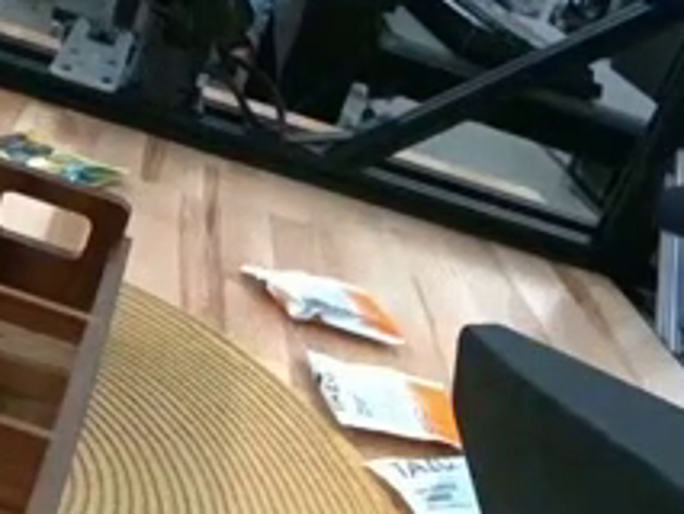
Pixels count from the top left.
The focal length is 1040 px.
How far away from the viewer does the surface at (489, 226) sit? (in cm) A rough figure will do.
Somewhere near 78 cm.

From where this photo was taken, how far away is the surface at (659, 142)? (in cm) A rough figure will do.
Depth: 78 cm.

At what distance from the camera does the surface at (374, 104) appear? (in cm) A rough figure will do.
That's 93 cm.

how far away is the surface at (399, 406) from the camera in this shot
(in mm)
Looks like 478 mm.

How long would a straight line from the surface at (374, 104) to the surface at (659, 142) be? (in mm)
Estimated: 248 mm.

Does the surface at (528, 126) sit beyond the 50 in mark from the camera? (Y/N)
N

